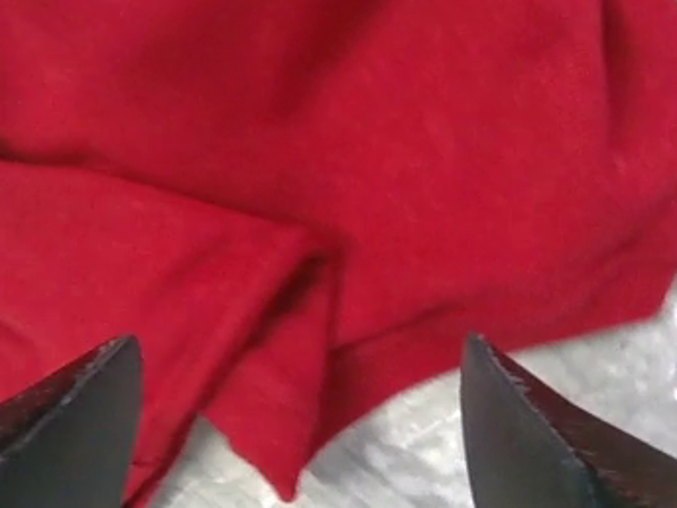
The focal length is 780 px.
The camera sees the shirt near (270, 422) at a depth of 22.2 cm.
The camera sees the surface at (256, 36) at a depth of 21.0 cm.
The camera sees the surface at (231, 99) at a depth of 21.7 cm.
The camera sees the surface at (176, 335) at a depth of 22.2 cm.
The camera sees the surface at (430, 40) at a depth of 20.9 cm.
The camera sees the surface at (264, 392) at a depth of 22.2 cm.
